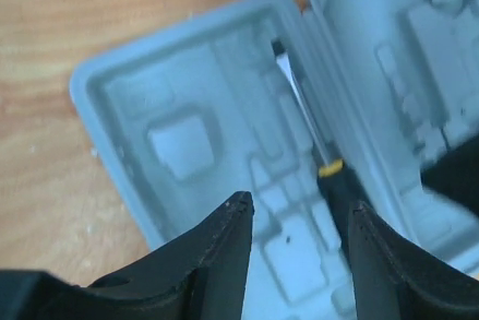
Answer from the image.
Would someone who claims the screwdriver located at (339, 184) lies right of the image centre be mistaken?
no
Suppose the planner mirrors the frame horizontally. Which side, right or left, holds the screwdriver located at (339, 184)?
left
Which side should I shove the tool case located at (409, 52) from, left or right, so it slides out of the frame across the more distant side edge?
right
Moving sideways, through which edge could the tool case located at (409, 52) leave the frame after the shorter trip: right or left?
right
